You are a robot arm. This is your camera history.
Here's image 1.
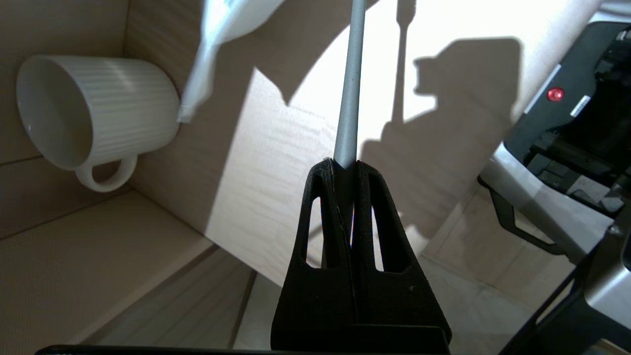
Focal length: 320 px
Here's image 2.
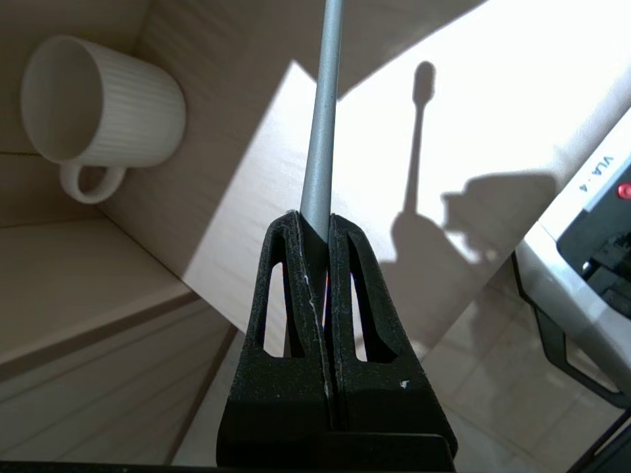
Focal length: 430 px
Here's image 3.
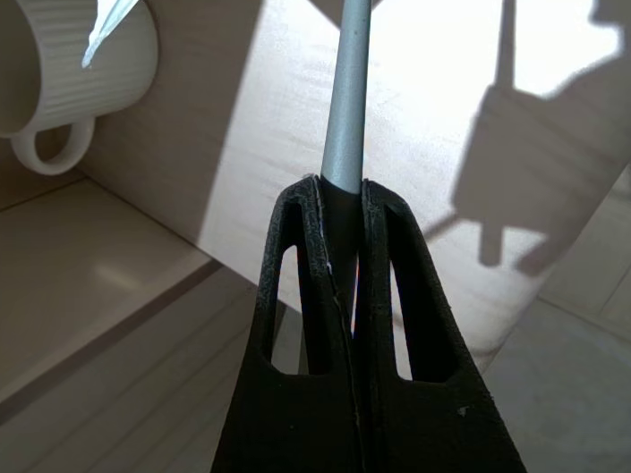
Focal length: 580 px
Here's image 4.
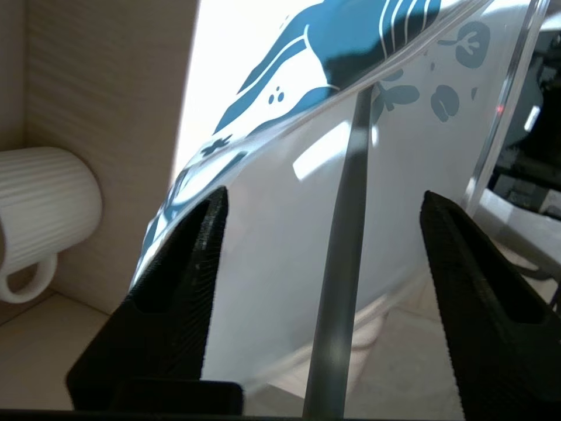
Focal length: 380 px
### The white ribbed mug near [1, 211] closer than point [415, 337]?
Yep.

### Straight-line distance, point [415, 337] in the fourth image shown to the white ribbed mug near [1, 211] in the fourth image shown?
The distance separating point [415, 337] in the fourth image shown and the white ribbed mug near [1, 211] in the fourth image shown is roughly 113.7 cm.

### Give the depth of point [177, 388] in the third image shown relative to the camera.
From the look of it, point [177, 388] in the third image shown is 107.3 cm from the camera.

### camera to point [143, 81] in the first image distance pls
Measured from the camera, point [143, 81] in the first image is 28.1 cm away.

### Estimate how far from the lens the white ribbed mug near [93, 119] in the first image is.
Along the camera's viewing axis, the white ribbed mug near [93, 119] in the first image is 23.6 cm out.

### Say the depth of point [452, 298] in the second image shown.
The distance between the lens and point [452, 298] in the second image shown is 31.0 cm.

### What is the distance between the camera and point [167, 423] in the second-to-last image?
The estimated depth of point [167, 423] in the second-to-last image from the camera is 110.8 cm.

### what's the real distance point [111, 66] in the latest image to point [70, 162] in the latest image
The vector from point [111, 66] in the latest image to point [70, 162] in the latest image has a length of 8.6 cm.

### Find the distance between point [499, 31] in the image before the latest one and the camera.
The depth of point [499, 31] in the image before the latest one is 27.6 cm.

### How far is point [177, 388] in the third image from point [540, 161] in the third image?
The estimated distance from point [540, 161] in the third image to point [177, 388] in the third image is 92.2 cm.

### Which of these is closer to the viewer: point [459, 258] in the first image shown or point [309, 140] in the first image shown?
Of point [459, 258] in the first image shown and point [309, 140] in the first image shown, nearest the camera position is point [309, 140] in the first image shown.

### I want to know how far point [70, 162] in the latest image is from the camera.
The camera is separated from point [70, 162] in the latest image by 32.1 cm.

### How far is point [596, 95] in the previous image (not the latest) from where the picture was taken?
From the look of it, point [596, 95] in the previous image (not the latest) is 26.7 cm from the camera.

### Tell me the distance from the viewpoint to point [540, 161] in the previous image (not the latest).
The picture puts point [540, 161] in the previous image (not the latest) at a depth of 28.9 cm.

